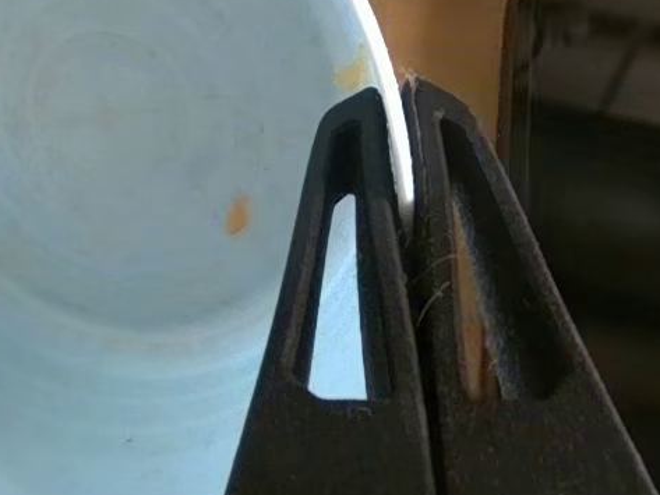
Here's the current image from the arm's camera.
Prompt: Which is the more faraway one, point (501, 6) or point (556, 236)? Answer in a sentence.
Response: Between point (556, 236) and point (501, 6), the one that lies farther from the camera is point (501, 6).

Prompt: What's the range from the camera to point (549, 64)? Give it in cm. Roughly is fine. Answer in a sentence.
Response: Judging by eye, point (549, 64) is 94 centimeters from the camera.

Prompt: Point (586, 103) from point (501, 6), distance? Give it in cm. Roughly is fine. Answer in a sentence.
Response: The vector from point (586, 103) to point (501, 6) has a length of 20 centimeters.

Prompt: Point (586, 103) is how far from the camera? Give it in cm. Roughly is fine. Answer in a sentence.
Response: Relative to the camera, point (586, 103) sits at a depth of 91 centimeters.

